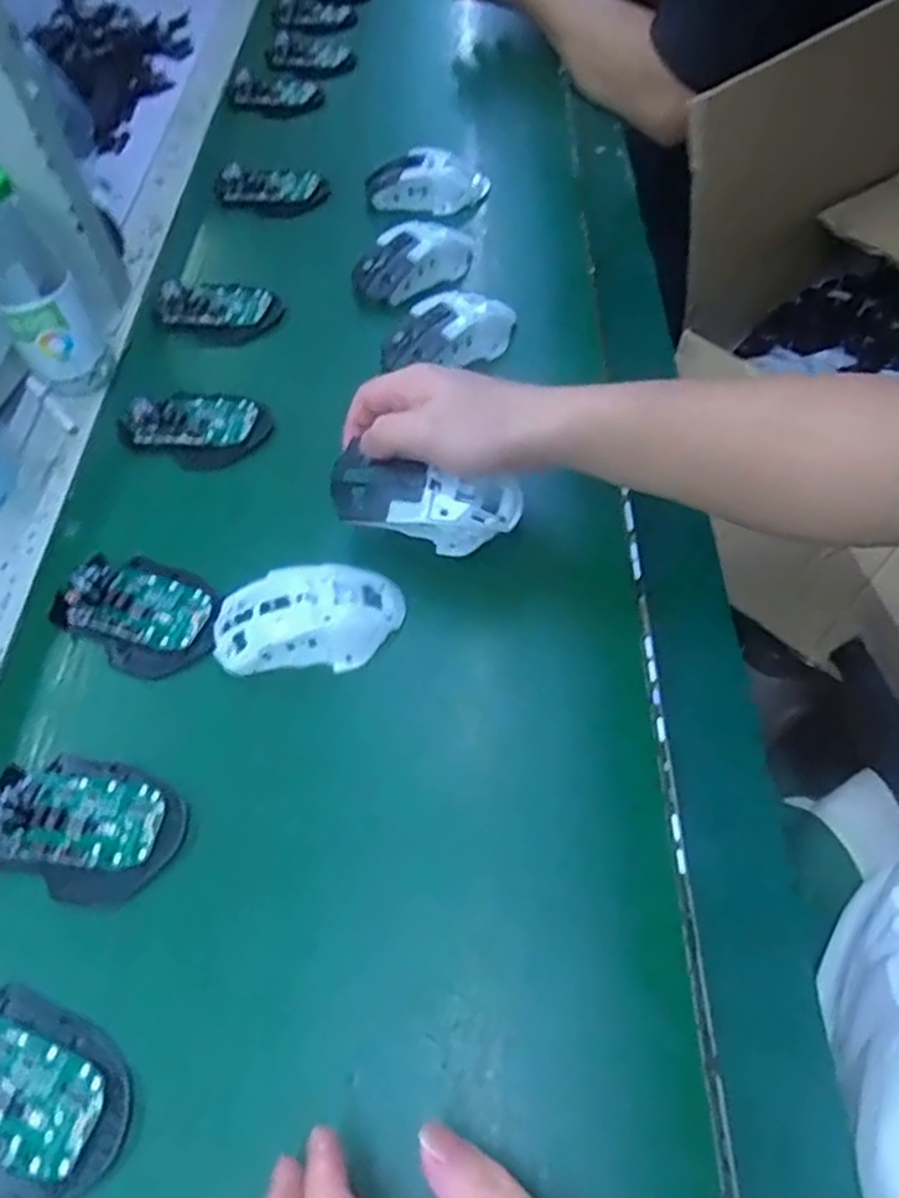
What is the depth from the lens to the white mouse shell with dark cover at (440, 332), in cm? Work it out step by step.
Edge pixels: (383, 343), (512, 337)
True span across the view ≈ 10.3 cm
Span in pixels = √((512 − 383)² + (343 − 337)²) = 129 px
Focal length ≈ 790 px
Distance from the camera = focal length × true span ÷ span in pixels = 790 × 10.3 ÷ 129 = 63.1 cm
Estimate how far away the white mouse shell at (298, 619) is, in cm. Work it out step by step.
Edge pixels: (214, 623), (405, 615)
True span across the view ≈ 11.7 cm
Span in pixels = √((405 − 214)² + (623 − 615)²) = 191 px
Distance from the camera = focal length × true span ÷ span in pixels = 790 × 11.7 ÷ 191 = 48.4 cm
